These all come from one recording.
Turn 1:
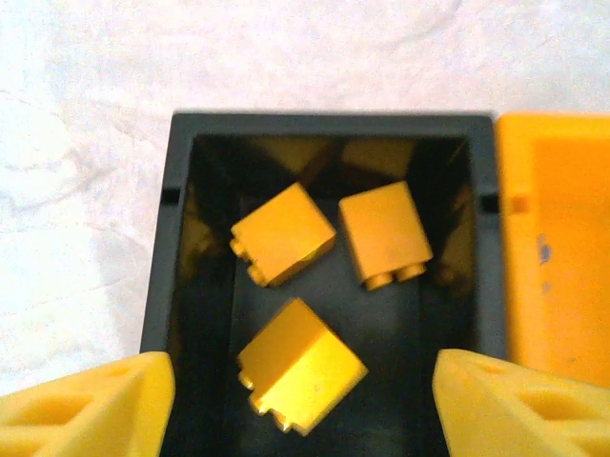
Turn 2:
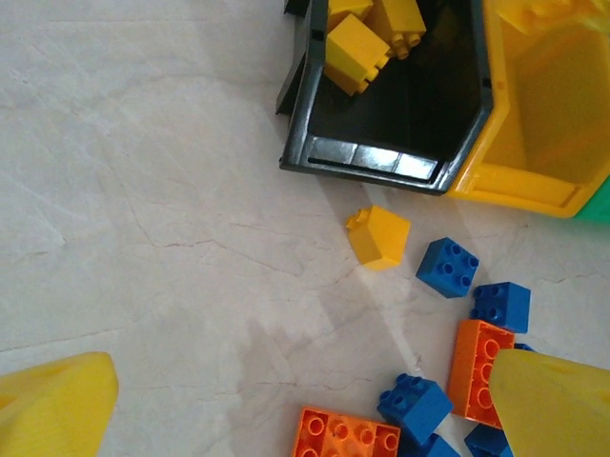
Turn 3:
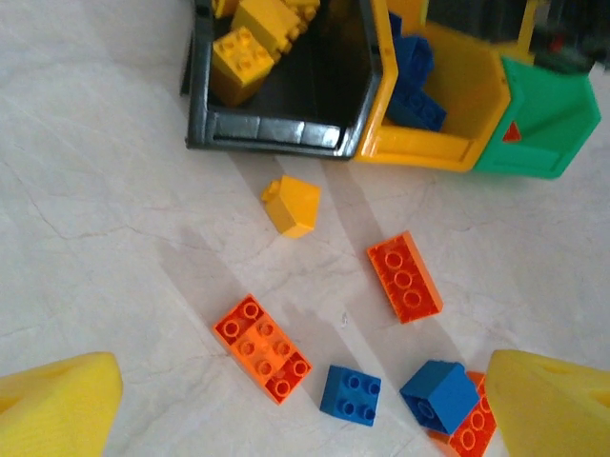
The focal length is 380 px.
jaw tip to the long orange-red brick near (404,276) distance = 205mm
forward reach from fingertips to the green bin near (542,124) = 320mm
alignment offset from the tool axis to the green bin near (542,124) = Right 249mm / up 3mm
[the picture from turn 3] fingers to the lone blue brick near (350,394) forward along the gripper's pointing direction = 105mm
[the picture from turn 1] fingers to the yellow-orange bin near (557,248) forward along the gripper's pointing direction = 101mm
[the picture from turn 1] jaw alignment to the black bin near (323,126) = Right 8mm / up 46mm
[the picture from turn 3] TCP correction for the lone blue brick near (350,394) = Right 33mm / down 133mm
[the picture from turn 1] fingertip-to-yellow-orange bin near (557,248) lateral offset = Right 134mm
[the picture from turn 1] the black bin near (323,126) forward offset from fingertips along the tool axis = 73mm
